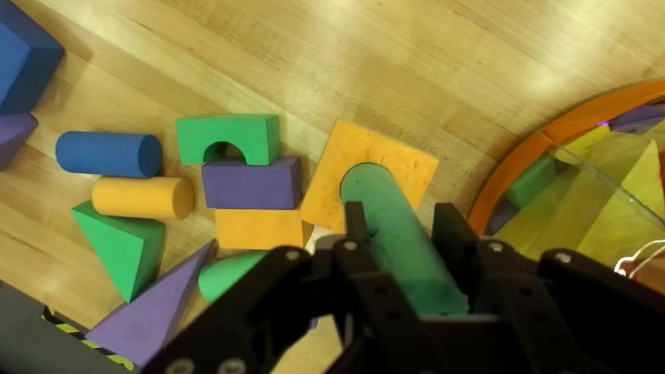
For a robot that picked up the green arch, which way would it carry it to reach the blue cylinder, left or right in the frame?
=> left
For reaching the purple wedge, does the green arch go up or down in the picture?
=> down
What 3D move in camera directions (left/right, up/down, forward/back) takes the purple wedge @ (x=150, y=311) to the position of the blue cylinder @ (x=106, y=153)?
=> 19 millimetres to the left, 145 millimetres up and 38 millimetres back
